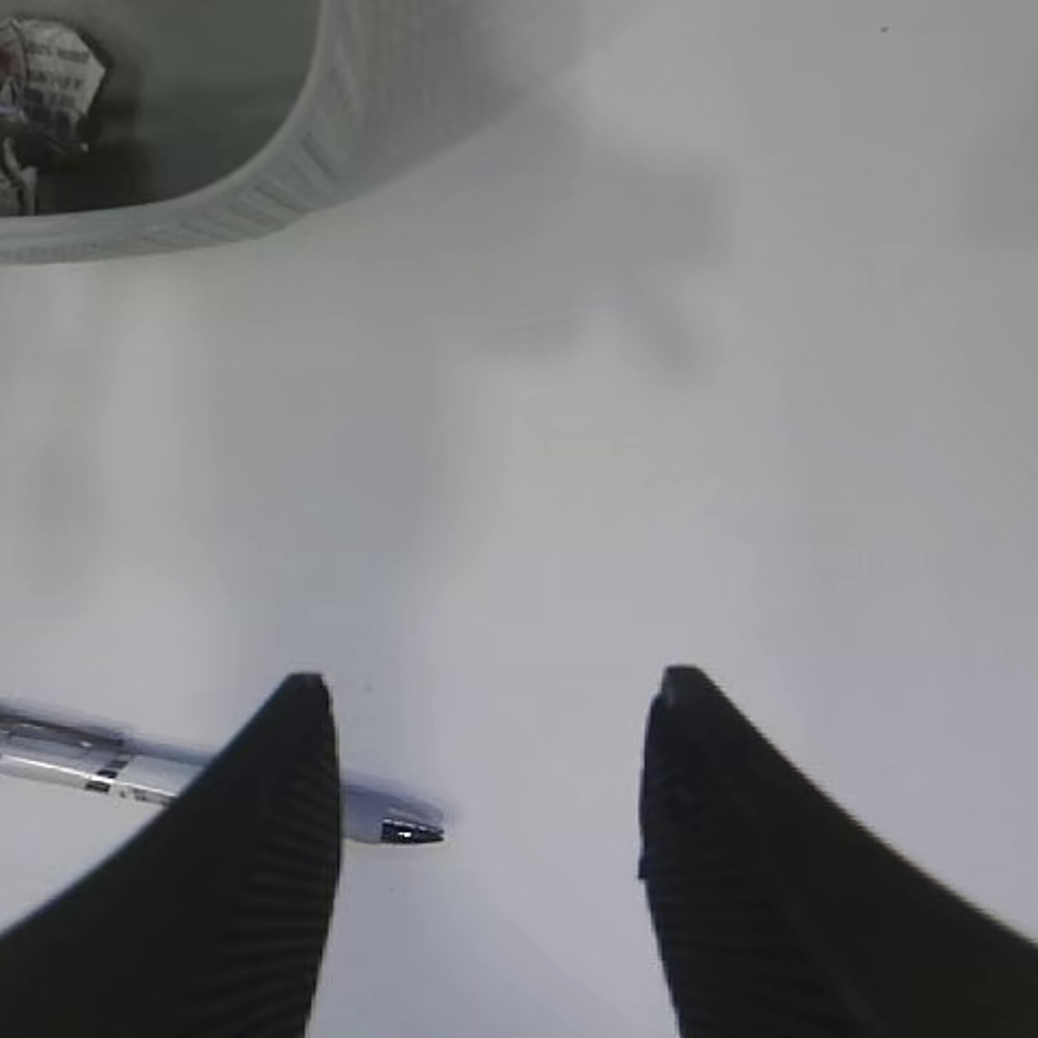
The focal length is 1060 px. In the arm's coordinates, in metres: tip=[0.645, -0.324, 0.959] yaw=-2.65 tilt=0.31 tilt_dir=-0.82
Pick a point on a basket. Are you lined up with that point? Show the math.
Basket: pixel (230, 102)
Going straight down, the gripper lands at: (525, 492)
Offset right in the picture ≈ -0.078 m
Offset up in the picture ≈ 0.103 m
Picture right, in the arm's axes = (cos(yaw), sin(yaw)) = (cos(-2.65), sin(-2.65)) = (-0.882, -0.472)
Picture up, in the arm's axes = (-sin(yaw), cos(yaw)) = (0.472, -0.882)
Move = offset right * picture right + offset up * picture up = -0.078 * (-0.882, -0.472) + 0.103 * (0.472, -0.882) = (0.117, -0.054) m
Target = tip + move = (0.645, -0.324) + (0.117, -0.054) = (0.762, -0.378) m
Distance to move = sqrt(0.117^2 + (-0.054)^2) = 0.129 m
Lined up (within 0.02 m)? 0.129 >= 0.02, so no
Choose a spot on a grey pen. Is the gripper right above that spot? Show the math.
Grey pen: pixel (14, 740)
Going straight down, the gripper lands at: (525, 492)
Offset right in the picture ≈ -0.137 m
Offset up in the picture ≈ -0.066 m
Picture right, in the arm's axes = (cos(yaw), sin(yaw)) = (cos(-2.65), sin(-2.65)) = (-0.882, -0.472)
Picture up, in the arm's axes = (-sin(yaw), cos(yaw)) = (0.472, -0.882)
Move = offset right * picture right + offset up * picture up = -0.137 * (-0.882, -0.472) + (-0.066) * (0.472, -0.882) = (0.090, 0.123) m
Target = tip + move = (0.645, -0.324) + (0.090, 0.123) = (0.735, -0.201) m
Distance to move = sqrt(0.090^2 + 0.123^2) = 0.152 m
Lined up (within 0.02 m)? 0.152 >= 0.02, so no
